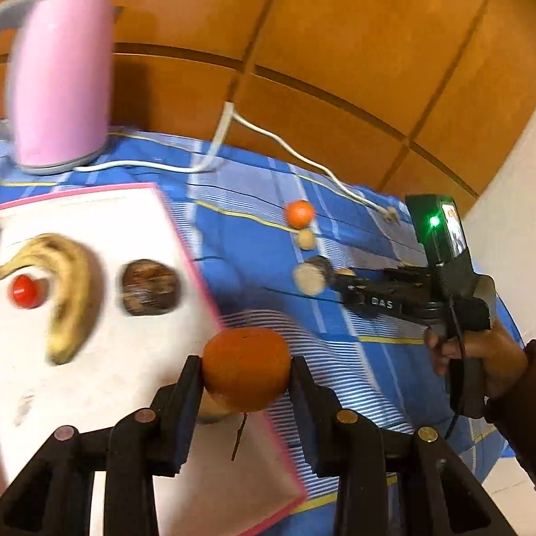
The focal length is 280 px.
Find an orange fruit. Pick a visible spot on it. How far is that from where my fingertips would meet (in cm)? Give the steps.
Where the fingertips would meet: at (243, 362), depth ≈ 13.1 cm
Orange fruit: at (245, 363), depth ≈ 10.4 cm
Forward = object depth - fingertip depth = 10.4 - 13.1 = -2.7 cm
Right of the fingertips ≈ 0.1 cm
Down from the fingertips ≈ -0.7 cm
Straight-line distance = √(forward² + right² + down²) = √((-2.7)² + 0.1² + (-0.7)²) = 2.8 cm
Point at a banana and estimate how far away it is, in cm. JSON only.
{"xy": [50, 251], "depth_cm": 17.3}
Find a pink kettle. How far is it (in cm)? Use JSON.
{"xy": [58, 93], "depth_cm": 19.4}
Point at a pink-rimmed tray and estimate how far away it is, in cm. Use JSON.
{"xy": [205, 515], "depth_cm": 12.2}
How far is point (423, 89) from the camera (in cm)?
36.5
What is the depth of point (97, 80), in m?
0.220
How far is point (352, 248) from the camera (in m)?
0.373
